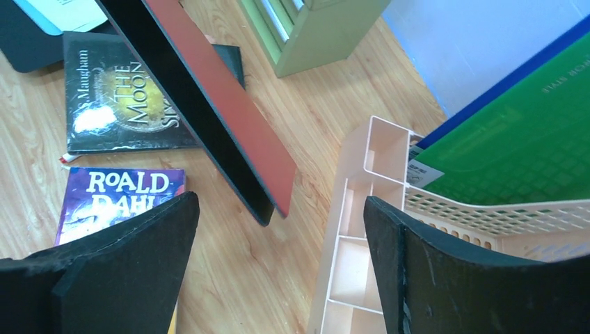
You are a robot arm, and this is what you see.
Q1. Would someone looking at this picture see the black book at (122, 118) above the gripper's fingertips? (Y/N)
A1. Y

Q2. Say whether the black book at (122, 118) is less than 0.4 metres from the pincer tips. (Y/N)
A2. Y

